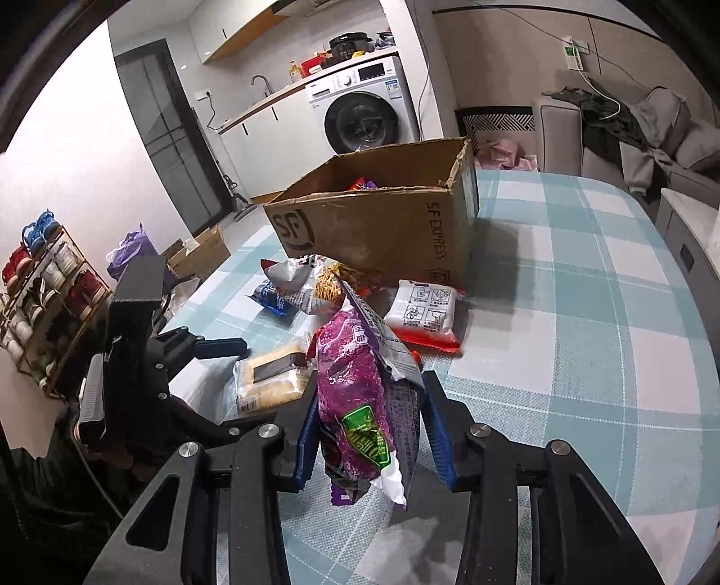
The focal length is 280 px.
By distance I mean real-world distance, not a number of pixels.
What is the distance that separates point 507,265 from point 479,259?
0.030 meters

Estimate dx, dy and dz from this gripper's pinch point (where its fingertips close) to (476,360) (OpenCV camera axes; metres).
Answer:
(0.074, -0.002, 0.060)

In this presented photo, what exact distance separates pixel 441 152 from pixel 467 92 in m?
1.737

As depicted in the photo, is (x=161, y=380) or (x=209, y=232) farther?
(x=209, y=232)

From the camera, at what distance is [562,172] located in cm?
87.5

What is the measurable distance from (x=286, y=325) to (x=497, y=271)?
0.716 feet

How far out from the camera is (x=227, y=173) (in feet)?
6.747

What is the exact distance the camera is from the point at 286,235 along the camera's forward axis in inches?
11.11

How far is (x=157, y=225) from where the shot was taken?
1.188m

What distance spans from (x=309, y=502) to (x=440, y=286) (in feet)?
0.612

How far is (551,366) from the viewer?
0.542ft

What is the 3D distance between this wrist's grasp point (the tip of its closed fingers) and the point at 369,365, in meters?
0.054

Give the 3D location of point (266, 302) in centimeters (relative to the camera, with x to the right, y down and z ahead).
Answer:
(-11.6, -1.1, 28.5)

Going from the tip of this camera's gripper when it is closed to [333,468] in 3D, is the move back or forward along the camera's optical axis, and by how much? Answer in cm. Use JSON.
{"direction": "back", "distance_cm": 4.6}

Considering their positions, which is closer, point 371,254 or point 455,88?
point 371,254

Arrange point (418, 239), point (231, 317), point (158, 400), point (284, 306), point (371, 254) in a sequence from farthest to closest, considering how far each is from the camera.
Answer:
point (231, 317)
point (284, 306)
point (371, 254)
point (418, 239)
point (158, 400)

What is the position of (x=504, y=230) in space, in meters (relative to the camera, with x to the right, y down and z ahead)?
(0.154, -0.096, 0.291)

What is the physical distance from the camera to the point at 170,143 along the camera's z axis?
1.502 m

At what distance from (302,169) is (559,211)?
6.577ft

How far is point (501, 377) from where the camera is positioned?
174 millimetres

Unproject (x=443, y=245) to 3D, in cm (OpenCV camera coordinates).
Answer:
(5.3, -5.1, 20.3)

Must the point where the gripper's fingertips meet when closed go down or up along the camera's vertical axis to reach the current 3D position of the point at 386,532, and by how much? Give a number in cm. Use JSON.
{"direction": "down", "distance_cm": 9.0}

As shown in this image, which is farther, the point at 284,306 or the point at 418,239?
the point at 284,306

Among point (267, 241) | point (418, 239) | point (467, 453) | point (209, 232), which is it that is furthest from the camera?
point (209, 232)

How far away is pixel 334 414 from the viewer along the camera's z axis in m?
0.078

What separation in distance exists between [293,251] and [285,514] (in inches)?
10.23

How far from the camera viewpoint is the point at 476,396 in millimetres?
171
